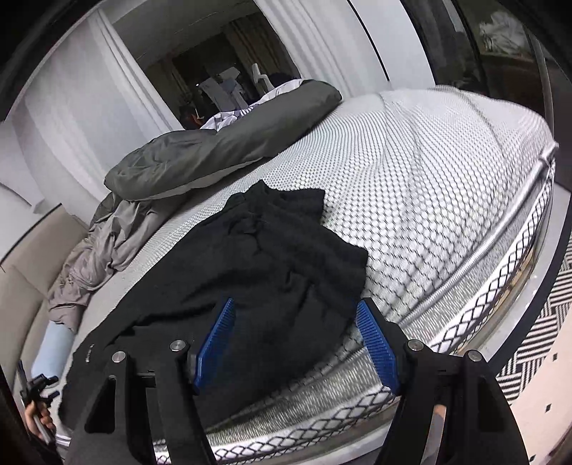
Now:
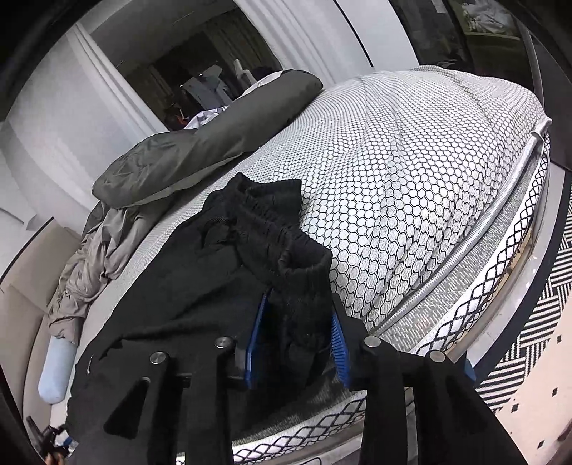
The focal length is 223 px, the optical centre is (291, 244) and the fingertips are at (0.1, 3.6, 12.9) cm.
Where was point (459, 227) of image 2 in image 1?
[468, 242]
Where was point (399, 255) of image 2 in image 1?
[417, 263]
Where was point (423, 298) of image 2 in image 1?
[433, 303]
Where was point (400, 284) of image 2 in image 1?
[416, 289]
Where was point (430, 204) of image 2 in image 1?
[444, 220]
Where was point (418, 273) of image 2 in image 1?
[432, 280]
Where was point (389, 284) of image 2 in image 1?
[407, 288]
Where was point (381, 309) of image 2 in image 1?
[399, 311]
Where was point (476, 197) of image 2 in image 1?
[484, 216]
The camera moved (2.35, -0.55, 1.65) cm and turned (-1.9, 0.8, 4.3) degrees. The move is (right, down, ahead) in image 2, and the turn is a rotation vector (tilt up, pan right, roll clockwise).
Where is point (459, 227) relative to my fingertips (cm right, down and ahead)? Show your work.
In image 1: (468, 242)
Lens distortion: too large to triangulate
Estimated depth ≈ 14.6 cm
Right of the camera ≈ 14.0 cm
Down from the camera ≈ -1.4 cm
Offset = (right, down, depth) − fingertips = (14.0, -1.4, 14.6) − (0.1, 3.6, 12.9) = (13.9, -5.0, 1.7) cm
If I closed now, would that point be between the fingertips? no
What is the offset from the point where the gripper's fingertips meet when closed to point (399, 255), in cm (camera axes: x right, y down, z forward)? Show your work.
In image 1: (417, 263)
Lens distortion: too large to triangulate
Estimated depth ≈ 15.4 cm
Right of the camera ≈ 8.1 cm
Down from the camera ≈ 0.8 cm
Offset = (right, down, depth) − fingertips = (8.1, 0.8, 15.4) − (0.1, 3.6, 12.9) = (8.0, -2.8, 2.5) cm
If I closed now, would that point be between the fingertips? no
